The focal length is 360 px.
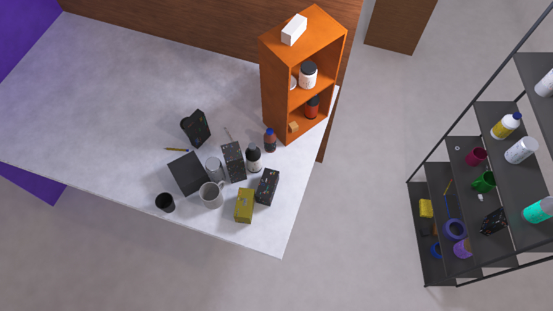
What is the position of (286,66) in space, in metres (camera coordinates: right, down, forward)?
(0.032, -0.284, 1.153)

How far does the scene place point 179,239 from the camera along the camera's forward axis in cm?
228.5

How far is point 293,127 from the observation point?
63.35 inches

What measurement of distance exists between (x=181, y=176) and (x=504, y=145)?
1.343 meters

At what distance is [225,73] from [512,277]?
2.061 meters

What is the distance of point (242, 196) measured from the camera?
1.422m

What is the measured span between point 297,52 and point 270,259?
144.1cm

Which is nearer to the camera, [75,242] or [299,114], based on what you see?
[299,114]

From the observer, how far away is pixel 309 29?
3.994ft

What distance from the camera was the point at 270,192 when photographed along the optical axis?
1.431 m

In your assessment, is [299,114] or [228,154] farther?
[299,114]

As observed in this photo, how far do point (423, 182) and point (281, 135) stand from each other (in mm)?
1334

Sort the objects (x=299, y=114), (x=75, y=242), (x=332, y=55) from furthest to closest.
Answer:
(x=75, y=242) > (x=299, y=114) > (x=332, y=55)

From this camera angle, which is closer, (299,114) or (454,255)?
(299,114)

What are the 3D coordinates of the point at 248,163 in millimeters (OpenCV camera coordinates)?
(-115, 34, 1487)

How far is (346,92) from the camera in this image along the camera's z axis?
9.193 feet

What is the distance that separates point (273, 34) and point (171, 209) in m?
0.779

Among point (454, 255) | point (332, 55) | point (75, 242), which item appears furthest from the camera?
point (75, 242)

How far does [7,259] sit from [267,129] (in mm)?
1932

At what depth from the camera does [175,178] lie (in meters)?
1.436

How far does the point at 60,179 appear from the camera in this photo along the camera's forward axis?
1542 millimetres

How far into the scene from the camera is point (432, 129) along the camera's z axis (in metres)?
2.650

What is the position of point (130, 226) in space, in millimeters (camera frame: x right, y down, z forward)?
(-936, 453, 2325)
